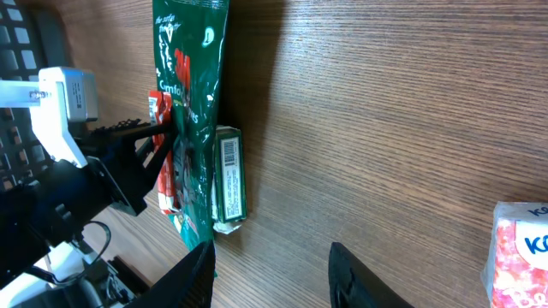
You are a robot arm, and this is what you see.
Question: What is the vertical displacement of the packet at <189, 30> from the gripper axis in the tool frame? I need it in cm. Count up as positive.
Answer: 6.9

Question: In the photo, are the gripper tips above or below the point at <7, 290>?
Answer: above

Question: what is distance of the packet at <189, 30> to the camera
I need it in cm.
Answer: 22.4

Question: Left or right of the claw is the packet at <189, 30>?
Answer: left

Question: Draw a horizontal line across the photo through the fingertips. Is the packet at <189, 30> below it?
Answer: no

